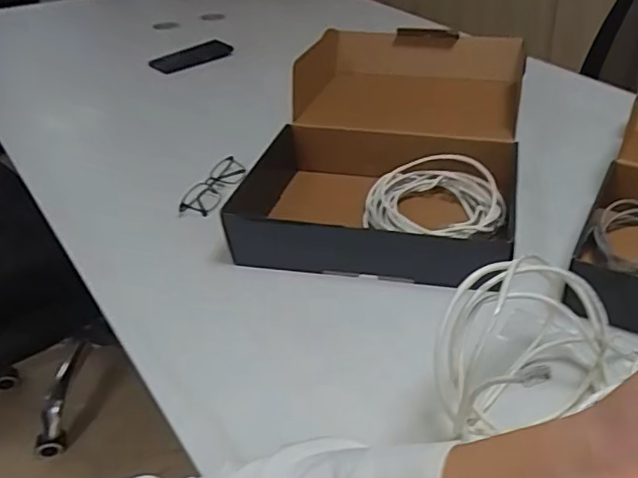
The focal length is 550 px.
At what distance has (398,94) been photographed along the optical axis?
3.492 feet

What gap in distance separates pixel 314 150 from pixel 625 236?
0.48m

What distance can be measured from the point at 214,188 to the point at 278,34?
0.55 meters

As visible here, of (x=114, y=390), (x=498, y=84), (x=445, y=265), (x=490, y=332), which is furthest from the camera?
(x=114, y=390)

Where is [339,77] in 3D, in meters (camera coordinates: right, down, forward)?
(0.049, -0.303, 1.059)

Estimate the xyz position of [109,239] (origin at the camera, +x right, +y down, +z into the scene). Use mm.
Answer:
(-546, 3, 1660)

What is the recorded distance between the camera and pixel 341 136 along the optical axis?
2.715 ft

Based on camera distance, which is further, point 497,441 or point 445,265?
point 445,265

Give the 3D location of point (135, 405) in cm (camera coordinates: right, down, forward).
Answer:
(-49.5, 47.4, 168.3)

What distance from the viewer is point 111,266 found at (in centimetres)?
167.2

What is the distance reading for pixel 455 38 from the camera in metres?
0.99

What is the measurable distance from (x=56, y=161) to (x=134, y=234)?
276mm

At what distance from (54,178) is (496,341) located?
1.44 metres

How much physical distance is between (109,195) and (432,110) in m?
0.97

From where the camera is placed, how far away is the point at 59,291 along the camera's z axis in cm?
123.9

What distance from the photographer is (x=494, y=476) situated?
0.771 ft

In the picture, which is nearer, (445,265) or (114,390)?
(445,265)

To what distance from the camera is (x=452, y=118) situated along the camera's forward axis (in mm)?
1069

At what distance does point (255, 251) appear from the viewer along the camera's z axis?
68.9 centimetres

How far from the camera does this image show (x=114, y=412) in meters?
1.69

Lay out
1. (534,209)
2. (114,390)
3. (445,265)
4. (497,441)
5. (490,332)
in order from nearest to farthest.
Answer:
(497,441) → (490,332) → (445,265) → (534,209) → (114,390)

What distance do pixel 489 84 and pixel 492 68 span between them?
0.090 feet

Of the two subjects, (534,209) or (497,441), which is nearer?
(497,441)
